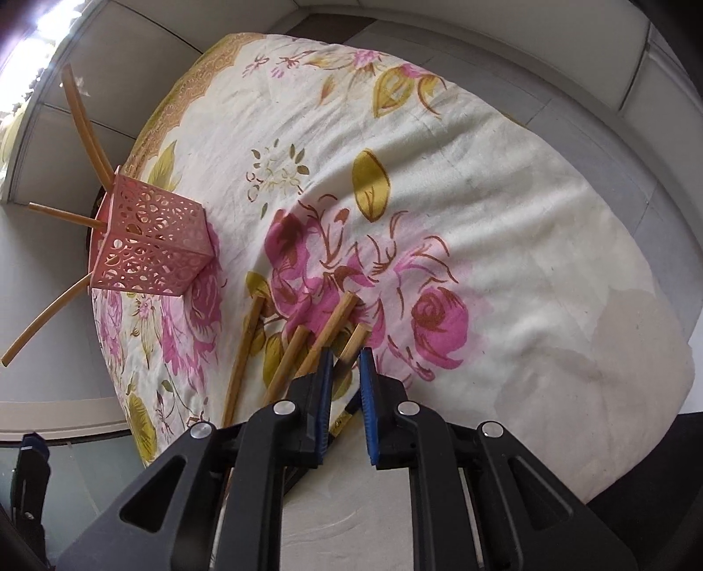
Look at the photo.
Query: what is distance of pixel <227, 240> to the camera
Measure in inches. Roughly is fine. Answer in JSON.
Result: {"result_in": 8}
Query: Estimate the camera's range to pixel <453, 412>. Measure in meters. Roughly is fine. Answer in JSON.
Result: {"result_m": 0.12}
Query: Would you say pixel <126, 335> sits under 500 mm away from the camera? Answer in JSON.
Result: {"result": true}
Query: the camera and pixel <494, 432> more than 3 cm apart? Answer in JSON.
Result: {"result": true}
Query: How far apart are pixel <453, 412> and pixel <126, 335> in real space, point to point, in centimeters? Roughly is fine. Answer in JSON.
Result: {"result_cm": 43}
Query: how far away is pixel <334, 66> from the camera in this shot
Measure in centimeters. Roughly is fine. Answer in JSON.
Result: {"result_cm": 18}
